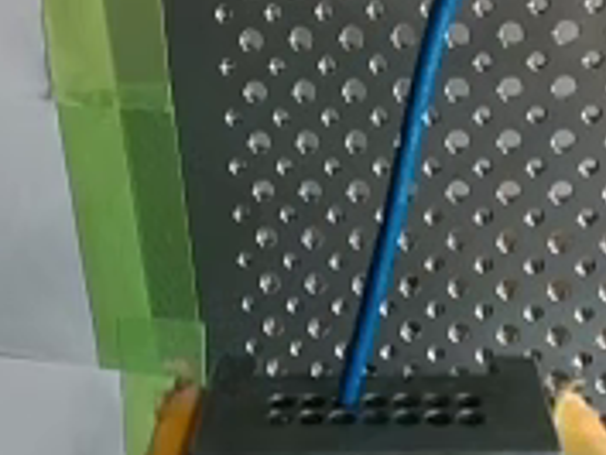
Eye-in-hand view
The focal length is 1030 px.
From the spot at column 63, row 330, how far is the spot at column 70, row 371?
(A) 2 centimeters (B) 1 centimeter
A
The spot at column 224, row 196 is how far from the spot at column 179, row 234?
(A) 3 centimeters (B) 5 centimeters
A
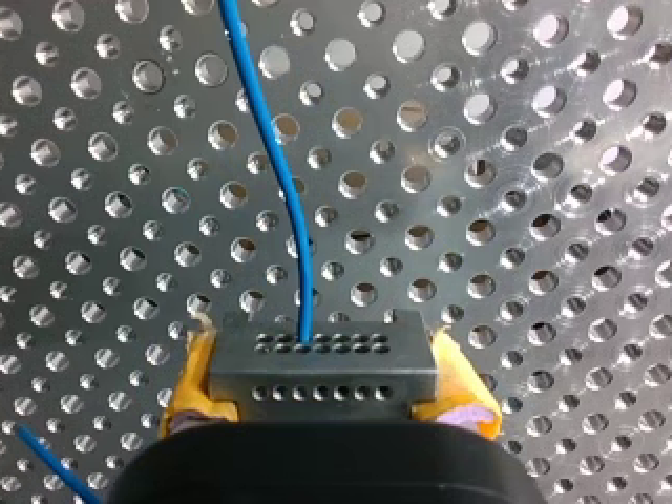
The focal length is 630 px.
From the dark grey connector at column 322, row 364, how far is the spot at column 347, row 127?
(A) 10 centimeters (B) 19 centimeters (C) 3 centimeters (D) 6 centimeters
A
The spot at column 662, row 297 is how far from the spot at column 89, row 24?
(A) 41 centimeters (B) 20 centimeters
B
